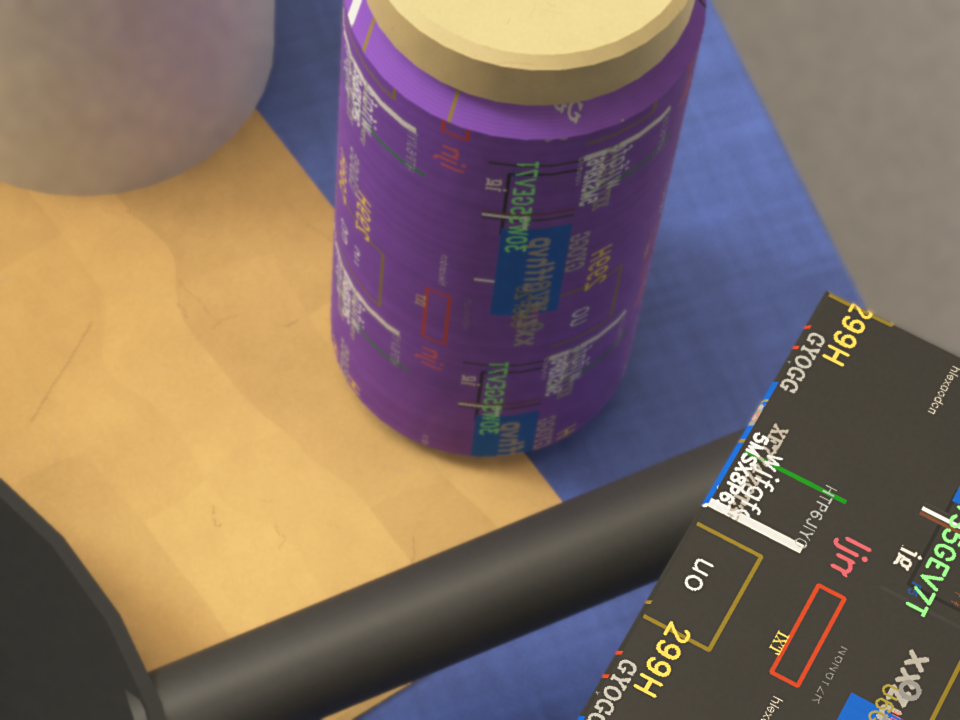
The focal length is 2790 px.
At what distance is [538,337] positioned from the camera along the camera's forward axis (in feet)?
1.905

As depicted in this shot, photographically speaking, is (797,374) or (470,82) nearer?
(797,374)

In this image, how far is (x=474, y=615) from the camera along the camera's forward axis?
551 millimetres

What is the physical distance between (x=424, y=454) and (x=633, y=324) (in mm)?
57

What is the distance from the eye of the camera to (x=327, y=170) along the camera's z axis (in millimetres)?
668

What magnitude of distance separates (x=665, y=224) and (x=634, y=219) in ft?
0.356

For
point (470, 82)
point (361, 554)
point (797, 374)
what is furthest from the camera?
point (361, 554)

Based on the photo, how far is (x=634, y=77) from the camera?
0.515m

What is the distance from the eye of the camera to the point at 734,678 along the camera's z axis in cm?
37.2

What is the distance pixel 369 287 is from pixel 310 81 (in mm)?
110

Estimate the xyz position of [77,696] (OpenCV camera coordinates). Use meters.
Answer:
(-0.082, 0.068, 0.564)

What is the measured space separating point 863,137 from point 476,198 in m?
0.944

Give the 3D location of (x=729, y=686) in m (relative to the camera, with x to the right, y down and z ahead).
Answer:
(0.033, 0.044, 0.372)

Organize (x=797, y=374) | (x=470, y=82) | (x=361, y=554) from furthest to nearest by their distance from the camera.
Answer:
1. (x=361, y=554)
2. (x=470, y=82)
3. (x=797, y=374)

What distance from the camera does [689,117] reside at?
683 mm

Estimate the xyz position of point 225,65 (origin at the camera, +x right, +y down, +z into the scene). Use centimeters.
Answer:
(-5.9, -6.8, 64.2)

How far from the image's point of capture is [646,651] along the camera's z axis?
0.373 m

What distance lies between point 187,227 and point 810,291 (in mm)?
148

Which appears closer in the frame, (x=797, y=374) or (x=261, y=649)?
(x=797, y=374)

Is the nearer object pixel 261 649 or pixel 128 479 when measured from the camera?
pixel 261 649

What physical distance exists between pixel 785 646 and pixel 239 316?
291 mm

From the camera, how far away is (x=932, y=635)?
1.238 ft

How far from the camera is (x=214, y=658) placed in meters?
0.552
